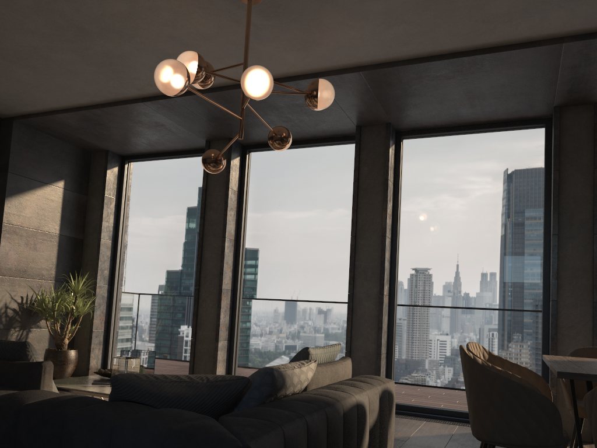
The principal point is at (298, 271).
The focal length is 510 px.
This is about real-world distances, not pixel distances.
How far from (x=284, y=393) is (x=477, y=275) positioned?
3.58m

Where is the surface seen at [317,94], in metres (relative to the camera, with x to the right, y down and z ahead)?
(0.12, -1.12, 3.26)

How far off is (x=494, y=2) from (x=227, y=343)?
4.35 m

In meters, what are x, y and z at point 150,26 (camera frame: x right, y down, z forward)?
(-1.12, -1.85, 3.90)

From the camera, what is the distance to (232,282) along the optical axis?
621 centimetres

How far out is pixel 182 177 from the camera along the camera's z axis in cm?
675

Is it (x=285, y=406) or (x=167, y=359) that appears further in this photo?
(x=167, y=359)

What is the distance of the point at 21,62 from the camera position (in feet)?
15.1

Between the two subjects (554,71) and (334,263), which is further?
(334,263)

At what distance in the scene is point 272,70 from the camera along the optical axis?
4489 mm

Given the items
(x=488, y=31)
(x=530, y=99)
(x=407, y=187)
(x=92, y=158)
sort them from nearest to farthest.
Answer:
(x=488, y=31)
(x=530, y=99)
(x=407, y=187)
(x=92, y=158)

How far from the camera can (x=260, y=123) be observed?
5621 mm

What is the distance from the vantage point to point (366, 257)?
5.38 meters

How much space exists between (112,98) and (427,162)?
3.36 meters

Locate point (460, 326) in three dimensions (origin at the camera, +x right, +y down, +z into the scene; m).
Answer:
(1.64, 0.56, 5.20)

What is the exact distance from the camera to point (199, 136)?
6.15 metres

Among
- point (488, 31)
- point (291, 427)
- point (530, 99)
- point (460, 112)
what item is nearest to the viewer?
point (291, 427)

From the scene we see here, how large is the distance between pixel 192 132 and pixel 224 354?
2.63 m

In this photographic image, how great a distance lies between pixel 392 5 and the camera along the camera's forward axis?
347 cm

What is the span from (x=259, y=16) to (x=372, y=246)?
2.53 m

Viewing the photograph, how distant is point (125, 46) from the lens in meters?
4.23

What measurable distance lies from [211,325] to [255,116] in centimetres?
241

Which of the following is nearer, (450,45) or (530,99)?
(450,45)
